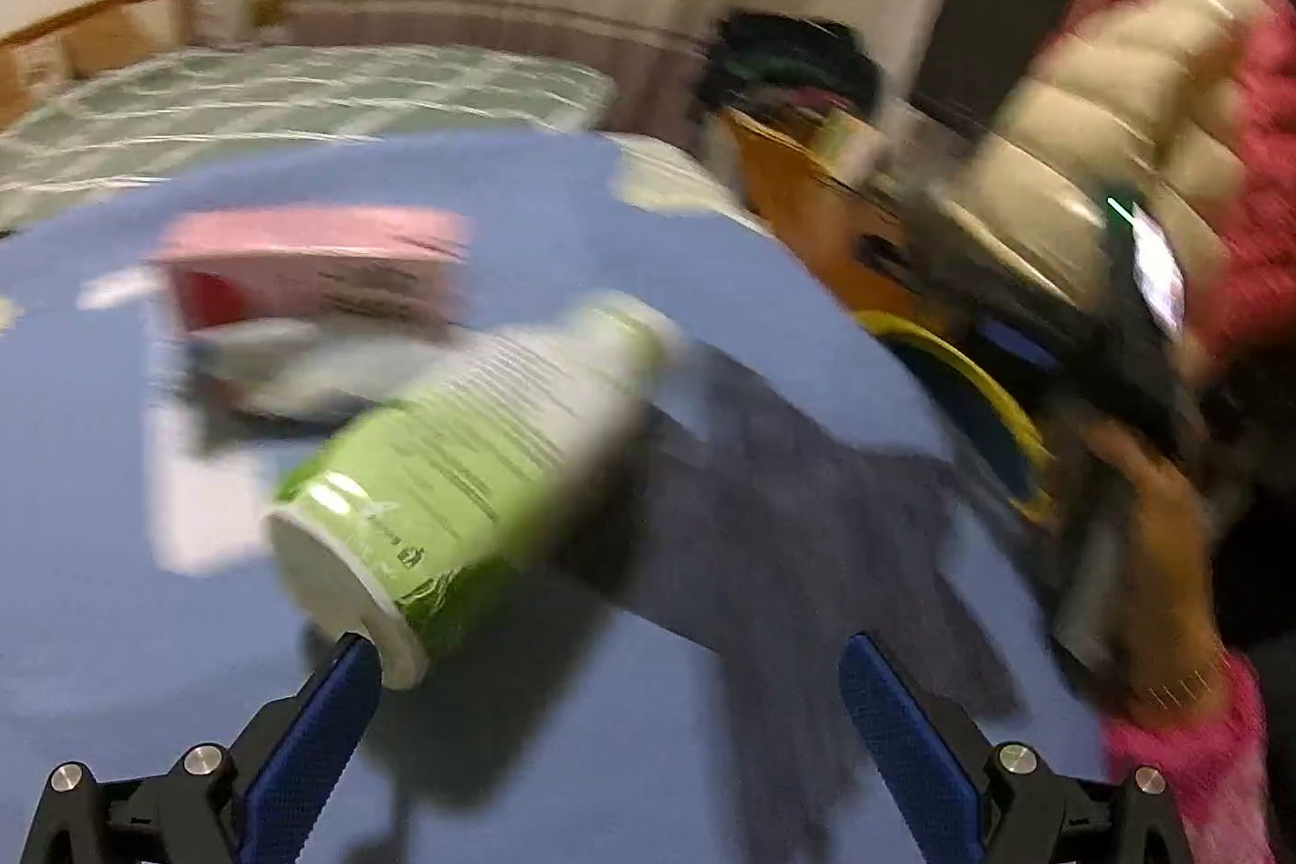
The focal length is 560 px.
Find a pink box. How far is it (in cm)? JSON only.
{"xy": [318, 268], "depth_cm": 16.2}
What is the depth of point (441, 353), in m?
0.177
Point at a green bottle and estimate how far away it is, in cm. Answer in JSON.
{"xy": [482, 460], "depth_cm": 11.8}
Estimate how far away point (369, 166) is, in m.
0.282
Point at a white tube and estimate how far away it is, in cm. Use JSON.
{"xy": [272, 342], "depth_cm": 15.5}
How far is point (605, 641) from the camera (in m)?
0.149
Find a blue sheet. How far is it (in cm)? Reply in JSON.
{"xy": [519, 798], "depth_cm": 11.8}
